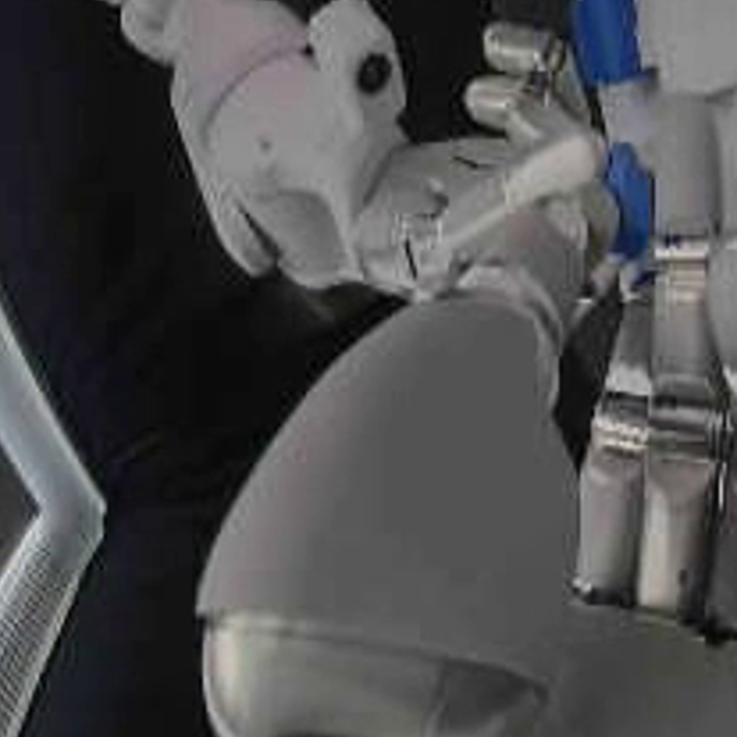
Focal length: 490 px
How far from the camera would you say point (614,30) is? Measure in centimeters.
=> The estimated depth of point (614,30) from the camera is 20.2 cm.
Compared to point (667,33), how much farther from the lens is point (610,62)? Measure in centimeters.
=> Point (610,62) is more remote from the camera than point (667,33) by 4.9 cm.
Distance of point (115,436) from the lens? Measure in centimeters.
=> From the lens, point (115,436) is about 198.6 cm away.
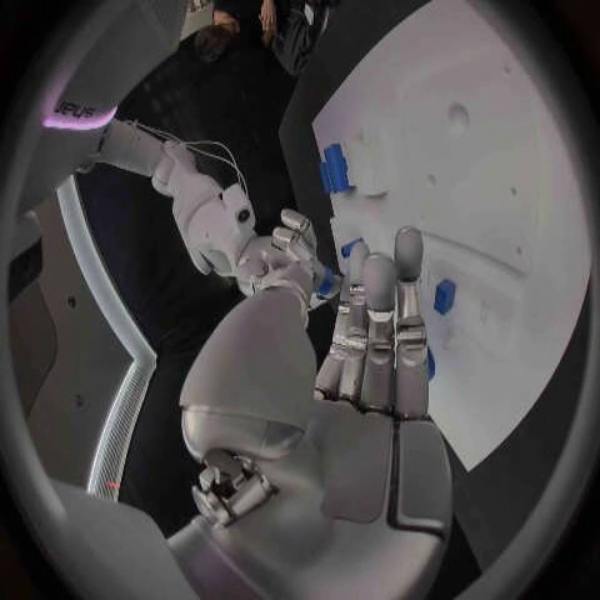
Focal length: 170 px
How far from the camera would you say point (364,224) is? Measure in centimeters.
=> The estimated depth of point (364,224) from the camera is 24.8 cm.
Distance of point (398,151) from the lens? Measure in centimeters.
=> From the lens, point (398,151) is about 12.8 cm away.
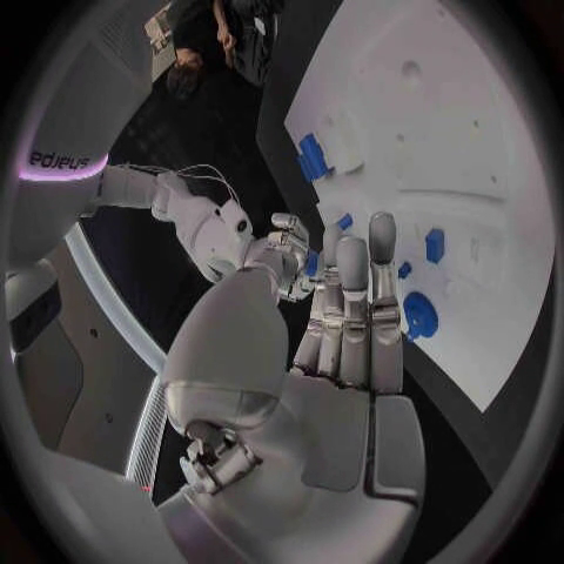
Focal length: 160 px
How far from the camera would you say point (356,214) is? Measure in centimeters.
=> The estimated depth of point (356,214) from the camera is 23.7 cm.
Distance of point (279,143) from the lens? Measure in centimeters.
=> From the lens, point (279,143) is about 38.5 cm away.
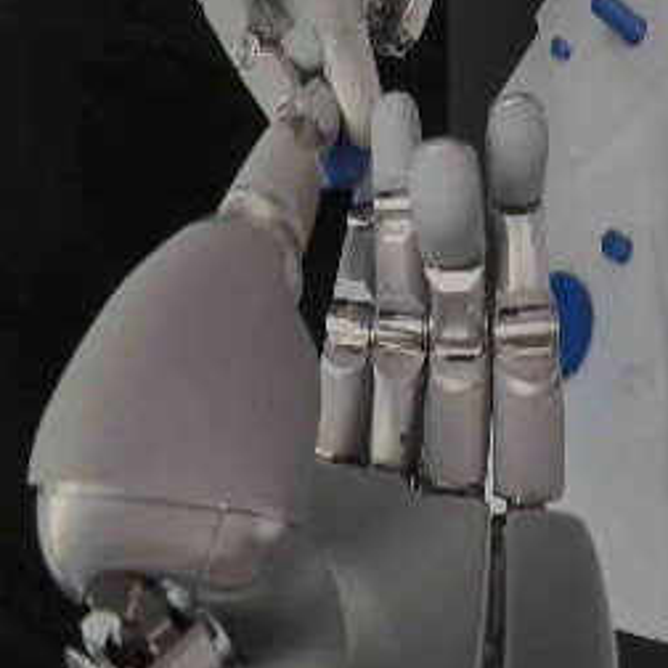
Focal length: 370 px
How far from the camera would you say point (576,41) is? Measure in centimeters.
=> The estimated depth of point (576,41) from the camera is 21.2 cm.
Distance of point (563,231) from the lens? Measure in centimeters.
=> From the lens, point (563,231) is about 24.0 cm away.
